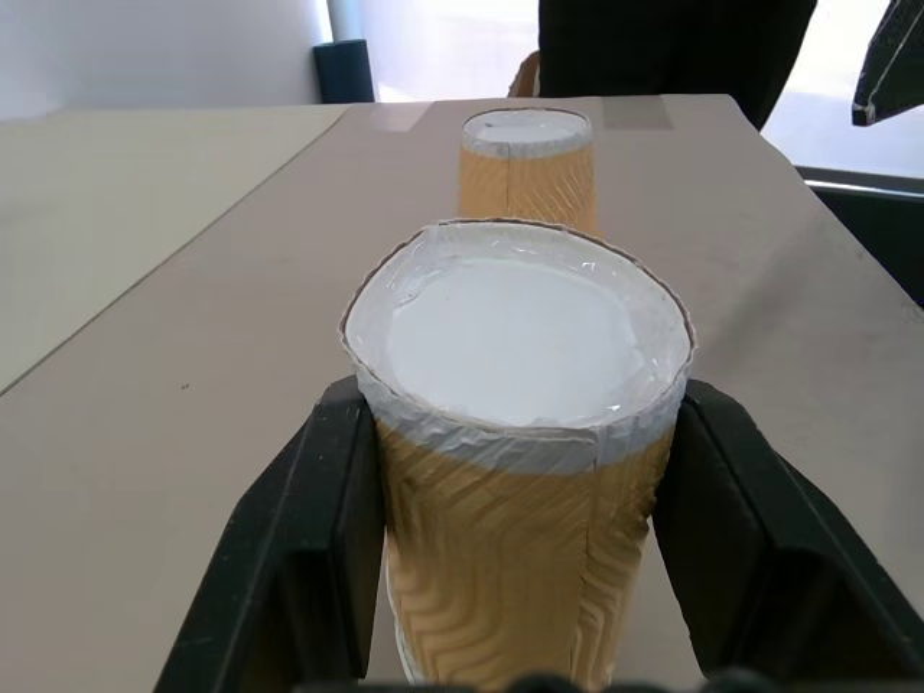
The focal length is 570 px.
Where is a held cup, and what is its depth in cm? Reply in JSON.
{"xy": [517, 435], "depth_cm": 6.3}
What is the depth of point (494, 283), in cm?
9.4
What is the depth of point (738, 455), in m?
0.070
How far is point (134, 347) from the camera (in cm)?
26.6
